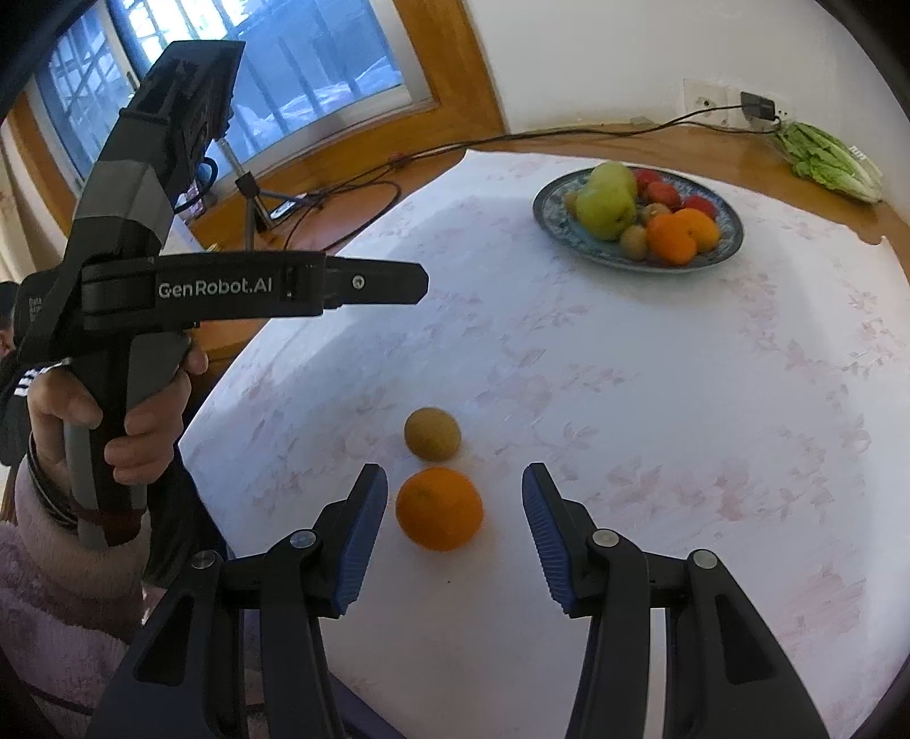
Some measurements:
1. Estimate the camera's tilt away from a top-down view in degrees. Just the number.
41
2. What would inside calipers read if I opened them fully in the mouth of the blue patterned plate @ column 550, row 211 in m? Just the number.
0.163
